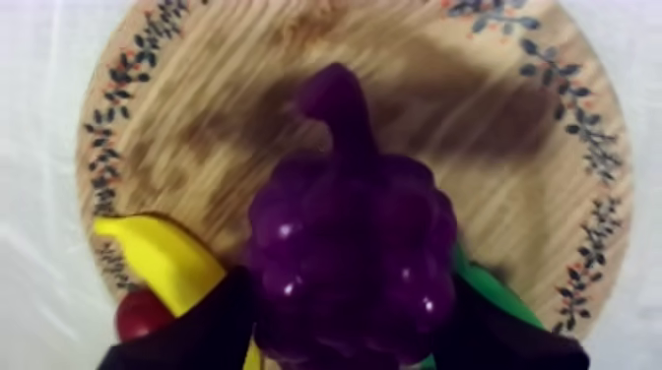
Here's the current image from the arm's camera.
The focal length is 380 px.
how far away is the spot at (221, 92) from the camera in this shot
179 millimetres
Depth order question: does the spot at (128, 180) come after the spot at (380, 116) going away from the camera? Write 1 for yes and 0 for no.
1
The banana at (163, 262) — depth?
186 millimetres
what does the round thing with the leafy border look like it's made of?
it looks like wood.
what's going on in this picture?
a gripper's dark fingers are around a shiny purple bunch of toy grapes, above a round board with a leafy border and a few other colorful pieces, including a yellow banana.
